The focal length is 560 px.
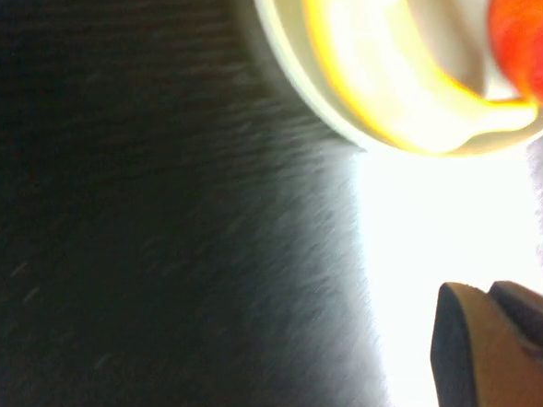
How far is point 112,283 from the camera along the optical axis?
19.8 centimetres

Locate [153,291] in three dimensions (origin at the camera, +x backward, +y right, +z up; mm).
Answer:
(-201, -43, -32)

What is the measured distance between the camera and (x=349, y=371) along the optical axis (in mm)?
227

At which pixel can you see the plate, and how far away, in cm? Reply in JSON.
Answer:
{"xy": [299, 62], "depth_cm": 19.8}

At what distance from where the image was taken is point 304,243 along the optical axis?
0.699 feet

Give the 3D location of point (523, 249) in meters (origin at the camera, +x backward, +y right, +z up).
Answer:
(-0.238, 0.107, -0.019)

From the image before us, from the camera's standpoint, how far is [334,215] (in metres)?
0.21

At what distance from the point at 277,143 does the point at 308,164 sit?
14mm

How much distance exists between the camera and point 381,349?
228mm

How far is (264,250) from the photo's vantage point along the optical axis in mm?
210

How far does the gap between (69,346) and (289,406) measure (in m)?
0.09

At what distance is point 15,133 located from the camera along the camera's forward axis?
0.603 ft

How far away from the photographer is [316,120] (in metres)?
0.21

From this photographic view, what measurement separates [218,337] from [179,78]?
96mm

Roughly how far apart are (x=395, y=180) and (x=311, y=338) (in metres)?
0.07
